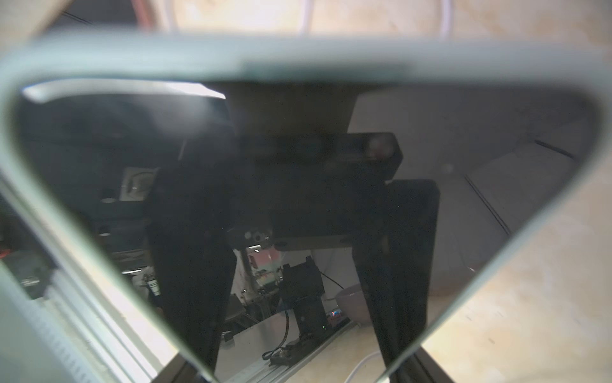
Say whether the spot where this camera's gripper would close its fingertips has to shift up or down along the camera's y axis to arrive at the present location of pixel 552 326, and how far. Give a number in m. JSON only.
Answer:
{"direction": "down", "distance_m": 0.024}

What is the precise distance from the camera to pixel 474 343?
15.3 cm

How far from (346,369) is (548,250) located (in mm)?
167

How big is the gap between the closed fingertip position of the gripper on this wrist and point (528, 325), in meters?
0.159

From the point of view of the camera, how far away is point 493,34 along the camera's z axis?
0.407 ft

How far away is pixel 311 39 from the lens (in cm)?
15.2

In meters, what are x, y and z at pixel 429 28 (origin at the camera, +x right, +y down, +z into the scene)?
(0.078, -0.099, 0.132)

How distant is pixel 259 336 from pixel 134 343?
18.5 centimetres

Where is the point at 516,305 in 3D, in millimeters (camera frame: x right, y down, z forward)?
(142, 64, 142)

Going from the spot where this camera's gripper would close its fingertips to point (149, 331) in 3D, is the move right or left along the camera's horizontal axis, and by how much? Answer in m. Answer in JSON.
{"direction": "left", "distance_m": 0.175}

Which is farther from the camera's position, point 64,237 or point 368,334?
point 64,237

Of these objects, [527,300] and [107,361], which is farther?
[107,361]

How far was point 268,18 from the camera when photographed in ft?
0.519

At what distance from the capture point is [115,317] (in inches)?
10.01

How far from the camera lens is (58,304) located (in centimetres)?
28.4

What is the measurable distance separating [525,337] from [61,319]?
19.68 inches

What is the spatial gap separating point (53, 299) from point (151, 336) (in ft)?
0.550

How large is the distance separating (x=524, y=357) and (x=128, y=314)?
37.1 cm

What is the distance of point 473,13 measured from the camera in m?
0.125

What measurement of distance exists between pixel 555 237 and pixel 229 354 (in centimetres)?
22.9

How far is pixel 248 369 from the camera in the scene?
0.077 m

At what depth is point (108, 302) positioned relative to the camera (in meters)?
0.255

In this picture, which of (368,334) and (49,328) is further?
(49,328)

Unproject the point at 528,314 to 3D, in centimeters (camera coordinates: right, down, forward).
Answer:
(15.0, 6.9, 14.1)

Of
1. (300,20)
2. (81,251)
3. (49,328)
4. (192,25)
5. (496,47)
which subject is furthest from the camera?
(49,328)

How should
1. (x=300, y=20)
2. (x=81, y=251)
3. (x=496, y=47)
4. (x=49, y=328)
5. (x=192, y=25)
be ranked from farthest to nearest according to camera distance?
1. (x=49, y=328)
2. (x=81, y=251)
3. (x=192, y=25)
4. (x=300, y=20)
5. (x=496, y=47)

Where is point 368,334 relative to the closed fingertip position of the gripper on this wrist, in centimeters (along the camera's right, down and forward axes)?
(5.2, 4.7, 7.6)
